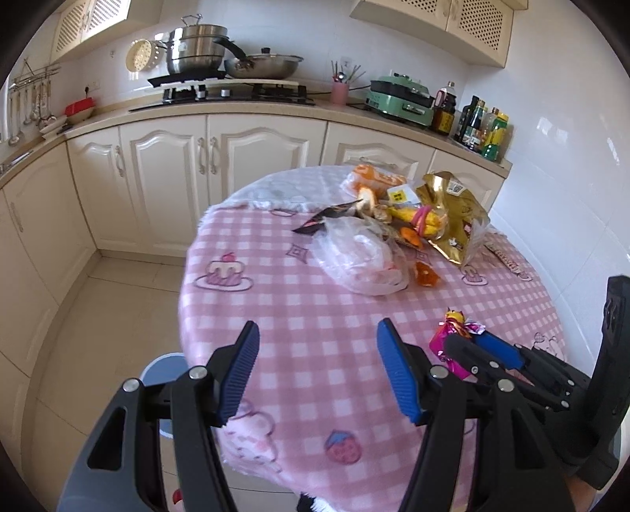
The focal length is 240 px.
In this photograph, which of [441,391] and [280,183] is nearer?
[441,391]

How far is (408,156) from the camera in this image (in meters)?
0.764

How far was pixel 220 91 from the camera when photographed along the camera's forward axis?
0.687 meters

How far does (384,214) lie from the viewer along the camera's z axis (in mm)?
286

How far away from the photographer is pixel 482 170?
2.572ft

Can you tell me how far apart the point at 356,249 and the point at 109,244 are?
1.367 meters

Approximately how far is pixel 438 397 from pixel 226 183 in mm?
899

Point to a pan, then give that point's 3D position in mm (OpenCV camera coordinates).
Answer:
[264, 67], at (-195, -720, 664)

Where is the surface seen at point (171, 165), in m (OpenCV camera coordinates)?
(-0.541, -0.365, 0.734)

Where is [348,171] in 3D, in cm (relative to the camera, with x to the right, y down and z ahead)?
(6.2, -18.4, 46.0)

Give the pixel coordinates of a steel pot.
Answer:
(197,49)

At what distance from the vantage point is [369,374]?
165mm

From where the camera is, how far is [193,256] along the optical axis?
0.226m

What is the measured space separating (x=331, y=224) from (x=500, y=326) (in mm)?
230

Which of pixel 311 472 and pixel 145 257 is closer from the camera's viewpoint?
pixel 311 472

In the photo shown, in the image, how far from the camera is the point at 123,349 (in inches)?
28.03

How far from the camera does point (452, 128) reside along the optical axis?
93.5 cm

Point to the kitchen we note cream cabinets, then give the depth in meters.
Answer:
(221, 185), 0.816 meters

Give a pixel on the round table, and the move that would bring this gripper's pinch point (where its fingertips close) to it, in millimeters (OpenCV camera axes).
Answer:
(315, 315), offset (-1, 8, 68)

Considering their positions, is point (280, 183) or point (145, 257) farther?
point (145, 257)

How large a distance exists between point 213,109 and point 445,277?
0.788 m

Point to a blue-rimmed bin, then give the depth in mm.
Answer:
(165, 370), 550 mm
